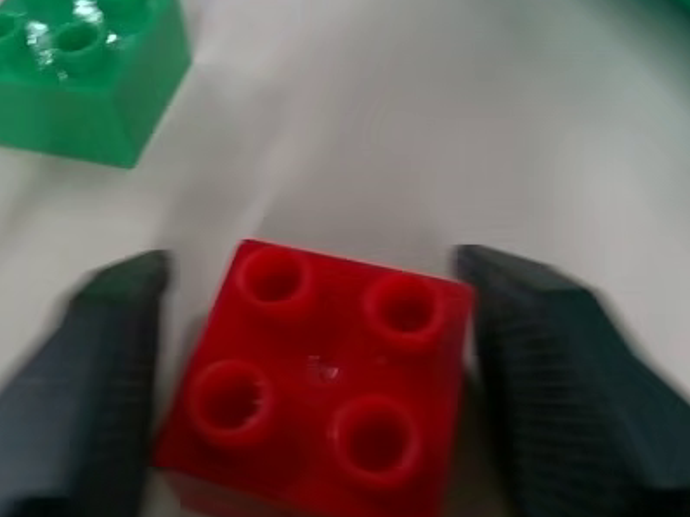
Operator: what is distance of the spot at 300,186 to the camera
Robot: around 12.2 cm
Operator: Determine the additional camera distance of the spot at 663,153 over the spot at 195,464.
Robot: around 4.7 cm
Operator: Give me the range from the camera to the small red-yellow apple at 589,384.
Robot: small red-yellow apple not found
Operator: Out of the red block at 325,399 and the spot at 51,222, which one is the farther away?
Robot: the spot at 51,222
